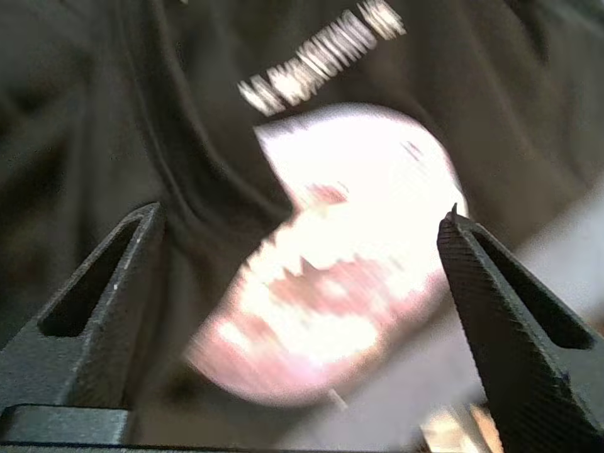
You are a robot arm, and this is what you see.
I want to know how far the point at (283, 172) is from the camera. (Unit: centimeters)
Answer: 16.2 centimeters
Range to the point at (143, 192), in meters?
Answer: 0.142 meters
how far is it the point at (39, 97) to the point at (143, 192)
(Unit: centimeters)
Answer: 4.7 centimeters
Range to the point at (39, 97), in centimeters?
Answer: 13.3 centimeters
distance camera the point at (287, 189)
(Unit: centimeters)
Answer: 16.3 centimeters
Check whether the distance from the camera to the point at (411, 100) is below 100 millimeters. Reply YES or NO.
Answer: NO
